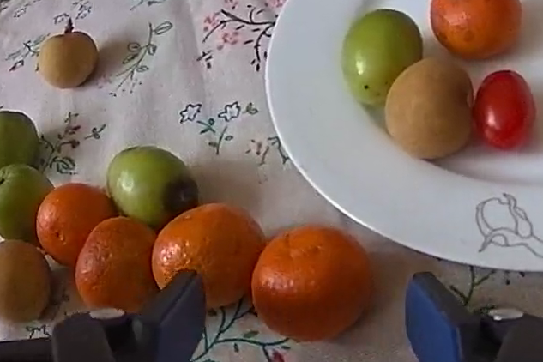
Which horizontal direction should the brown fruit at (428, 113) be moved so that it is in the centre of the image, not off to one side?
Left.
From this view, does the brown fruit at (428, 113) appear narrower than 0.4 inches? Return a boolean.
False
As the camera sees it, how much left or right, up or down, and forward or back does the brown fruit at (428, 113) need to travel to get to the tomato at (504, 105)?
0.9 inches to the right, 0.1 inches up and 0.1 inches back.
